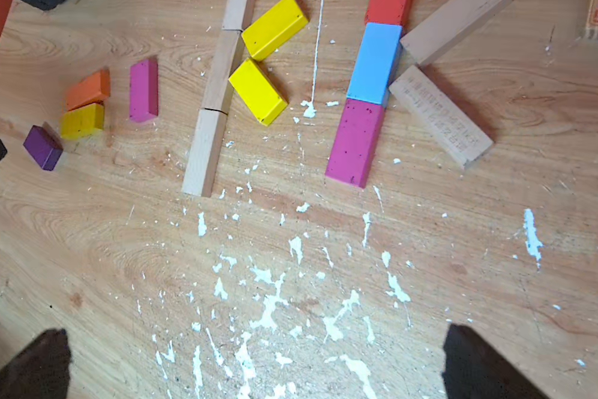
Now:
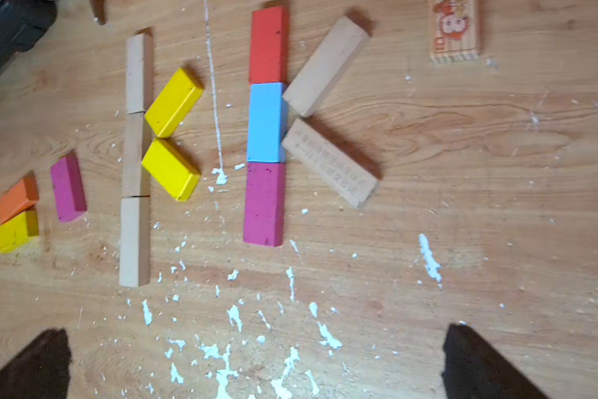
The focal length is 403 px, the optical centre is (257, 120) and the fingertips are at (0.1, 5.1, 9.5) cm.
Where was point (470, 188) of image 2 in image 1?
[597, 174]
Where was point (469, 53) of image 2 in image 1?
out of view
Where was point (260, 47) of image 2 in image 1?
out of view
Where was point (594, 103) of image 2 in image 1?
out of view
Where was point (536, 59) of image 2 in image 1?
out of view
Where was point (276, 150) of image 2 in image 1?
[381, 93]
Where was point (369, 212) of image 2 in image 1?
[471, 176]
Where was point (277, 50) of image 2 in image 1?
out of view
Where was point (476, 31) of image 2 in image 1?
out of view
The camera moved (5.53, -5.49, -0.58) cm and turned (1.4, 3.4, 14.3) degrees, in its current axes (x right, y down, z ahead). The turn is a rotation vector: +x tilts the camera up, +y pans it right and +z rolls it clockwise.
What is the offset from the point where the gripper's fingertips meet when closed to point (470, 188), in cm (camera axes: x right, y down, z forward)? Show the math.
In image 1: (597, 174)
Lens distortion: small
Without the rotation = (597, 174) rotated by (-1.4, -3.4, -14.3) degrees = (562, 102)
Shift in x = 562 − 470 = 92 px
Pixels from centre = 562 − 257 = 305 px
Depth = (focal length × move right − pixels from centre × move ahead) / shift = (403 × 5.53 − 305 × (-0.58)) / 92 = (2228.59 − (-176.9)) / 92 = 2405.49 / 92 = 26.1 cm
Right of the camera ≈ 13.8 cm
Down from the camera ≈ 4.2 cm
Offset = (right, down, depth) − fingertips = (13.8, 4.2, 26.1) − (0.1, 5.1, 9.5) = (13.7, -0.9, 16.6) cm
Between the fingers? no
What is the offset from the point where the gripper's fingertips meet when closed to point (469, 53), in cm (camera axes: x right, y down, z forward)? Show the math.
In image 1: out of view, so can't triangulate
Estimated depth ≈ 26.2 cm
Right of the camera ≈ 13.8 cm
Down from the camera ≈ -4.0 cm
Offset = (right, down, depth) − fingertips = (13.8, -4.0, 26.2) − (0.1, 5.1, 9.5) = (13.7, -9.1, 16.7) cm
Between the fingers? no
